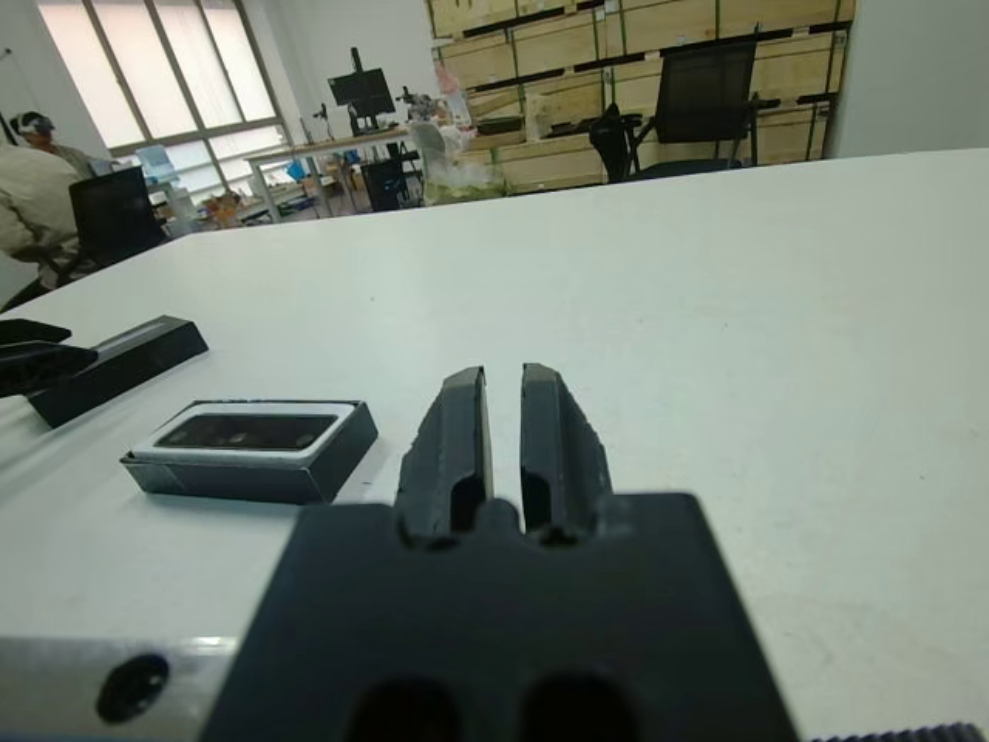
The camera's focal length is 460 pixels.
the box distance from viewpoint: 197 millimetres
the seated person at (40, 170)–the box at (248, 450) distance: 2659 millimetres
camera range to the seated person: 1838 millimetres
